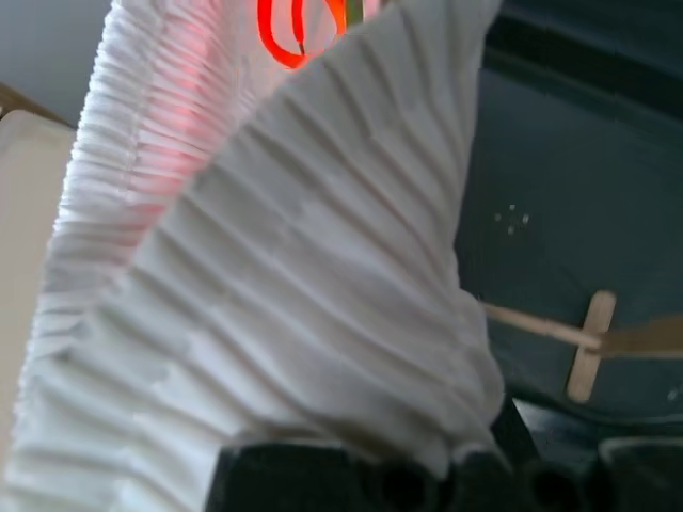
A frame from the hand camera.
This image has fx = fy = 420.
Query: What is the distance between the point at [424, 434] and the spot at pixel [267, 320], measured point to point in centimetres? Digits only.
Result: 3.3
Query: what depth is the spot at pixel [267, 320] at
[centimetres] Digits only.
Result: 6.7
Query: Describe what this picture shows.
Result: A close-up wrist-camera view shows white pleated material in front of a dark surface, with a small wooden stick-like item on the right and a bright orange loop-shaped item at the top.
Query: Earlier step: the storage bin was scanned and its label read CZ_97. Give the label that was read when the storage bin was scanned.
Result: The storage bin's label read CZ_97.
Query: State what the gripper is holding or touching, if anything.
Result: The gripper appears to be touching the white pleated material at the bottom of the view.
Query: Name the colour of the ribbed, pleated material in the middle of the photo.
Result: White
